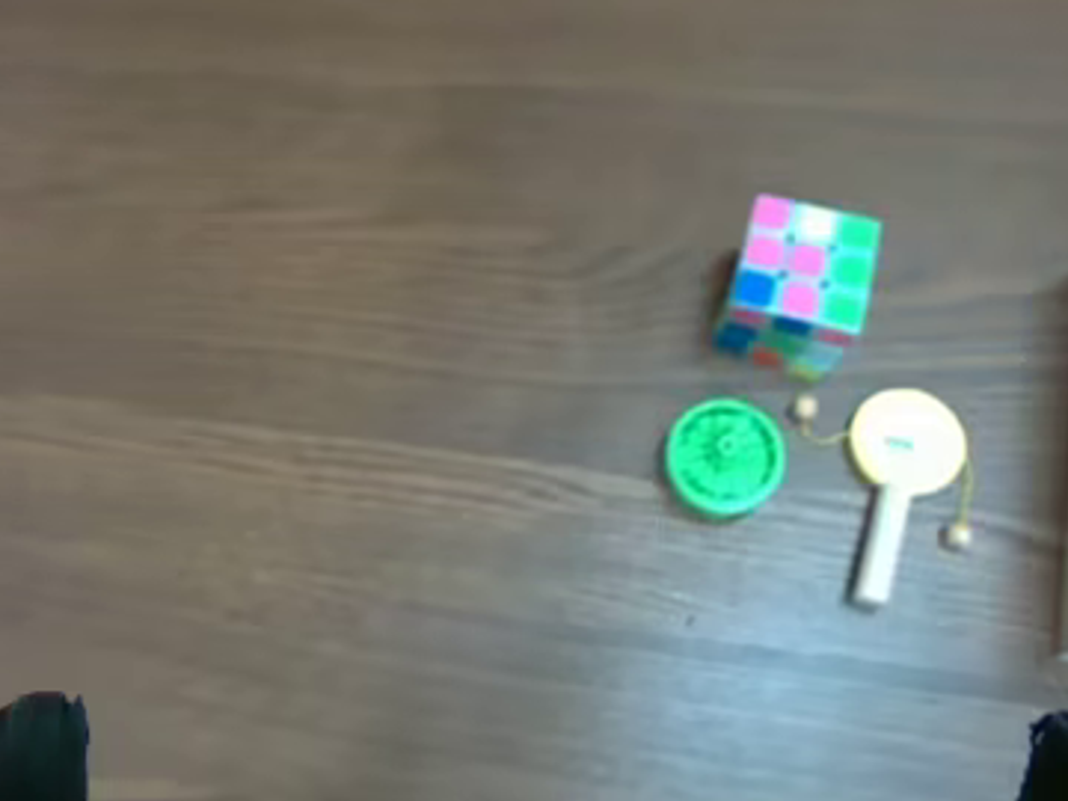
The multicoloured puzzle cube has a width of 0.058 metres.
Side to side, the width of the round green ridged disc is about 0.052 metres.
The estimated depth of the multicoloured puzzle cube from the camera is 0.412 metres.
